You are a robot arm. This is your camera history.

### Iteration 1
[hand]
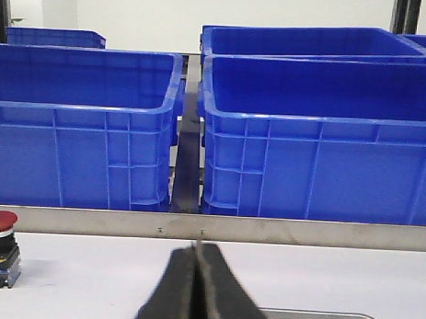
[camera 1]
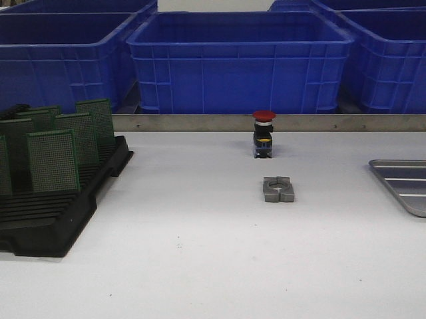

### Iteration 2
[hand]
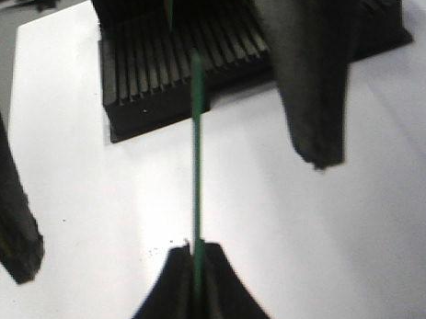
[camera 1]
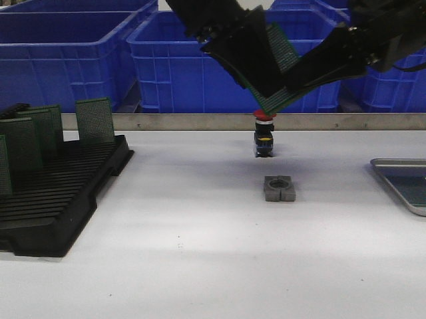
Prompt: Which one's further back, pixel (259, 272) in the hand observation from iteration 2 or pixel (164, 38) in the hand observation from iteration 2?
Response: pixel (164, 38) in the hand observation from iteration 2

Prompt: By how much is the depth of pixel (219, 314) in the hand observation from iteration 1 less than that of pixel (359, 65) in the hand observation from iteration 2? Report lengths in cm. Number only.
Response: 30.6

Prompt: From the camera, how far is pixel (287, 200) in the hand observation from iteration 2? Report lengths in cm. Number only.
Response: 32.4

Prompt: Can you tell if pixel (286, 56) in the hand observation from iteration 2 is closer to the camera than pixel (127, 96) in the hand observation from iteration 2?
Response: Yes

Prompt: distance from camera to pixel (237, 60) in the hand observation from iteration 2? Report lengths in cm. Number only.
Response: 37.9

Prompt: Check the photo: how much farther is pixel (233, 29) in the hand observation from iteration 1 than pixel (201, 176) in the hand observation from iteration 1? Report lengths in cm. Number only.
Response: 39.8

